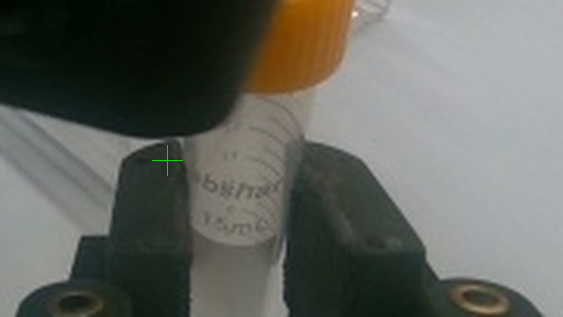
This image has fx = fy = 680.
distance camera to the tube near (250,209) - 9 cm.
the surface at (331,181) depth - 9 cm.
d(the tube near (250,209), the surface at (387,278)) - 2 cm.
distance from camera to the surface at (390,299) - 8 cm.
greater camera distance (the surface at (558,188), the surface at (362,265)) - The surface at (558,188).
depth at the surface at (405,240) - 8 cm.
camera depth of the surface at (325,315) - 8 cm.
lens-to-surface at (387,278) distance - 8 cm.
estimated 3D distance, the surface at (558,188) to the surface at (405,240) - 19 cm.
